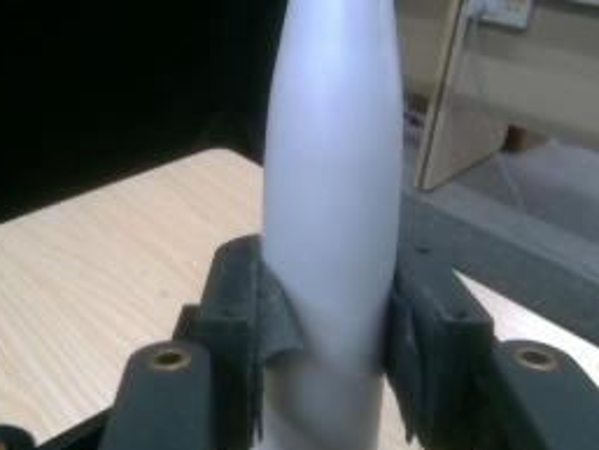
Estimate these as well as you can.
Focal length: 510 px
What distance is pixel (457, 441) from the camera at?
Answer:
8 cm
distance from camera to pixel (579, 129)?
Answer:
127 cm
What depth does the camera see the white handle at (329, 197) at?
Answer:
9 cm
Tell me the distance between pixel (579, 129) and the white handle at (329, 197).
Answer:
139 cm
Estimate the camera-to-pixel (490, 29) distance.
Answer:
133 cm
